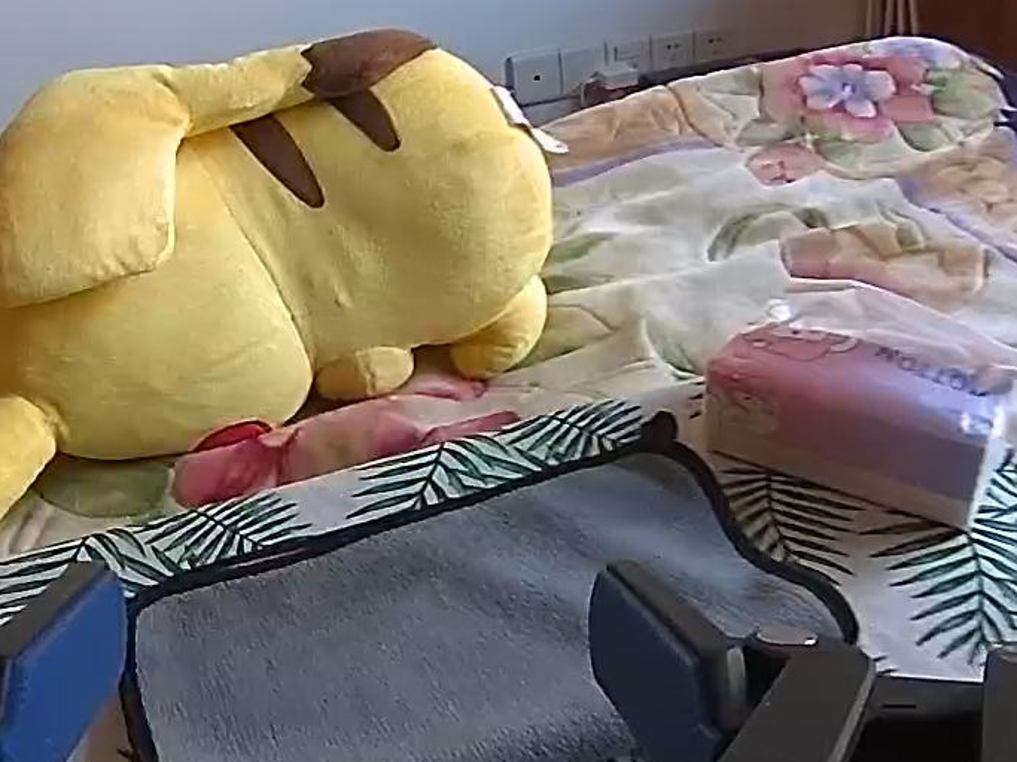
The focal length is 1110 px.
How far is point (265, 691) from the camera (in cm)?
44.1
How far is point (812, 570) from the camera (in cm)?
47.0
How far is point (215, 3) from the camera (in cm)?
155.9
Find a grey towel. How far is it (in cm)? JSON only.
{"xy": [408, 676], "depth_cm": 44.0}
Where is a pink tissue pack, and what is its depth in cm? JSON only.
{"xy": [855, 414], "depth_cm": 49.0}
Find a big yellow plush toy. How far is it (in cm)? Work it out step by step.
Pixel: (185, 253)
Endpoints: (85, 71), (214, 430)
Size in pixels = sqrt((214 - 85)^2 + (430 - 71)^2) = 381 px
Physical size ≈ 22.2 cm
Depth = focal length * physical size / size in pixels = 1110 * 22.2 / 381 = 64.7 cm
